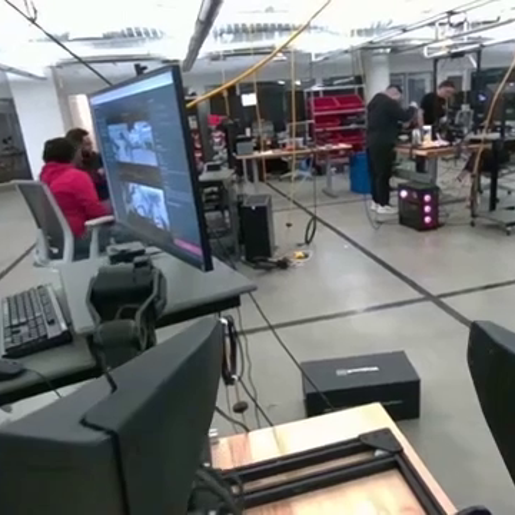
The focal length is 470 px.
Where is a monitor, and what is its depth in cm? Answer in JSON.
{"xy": [145, 138], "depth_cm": 110.3}
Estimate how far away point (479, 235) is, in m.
4.892
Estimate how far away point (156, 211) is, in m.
1.172
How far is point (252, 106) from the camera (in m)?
5.730
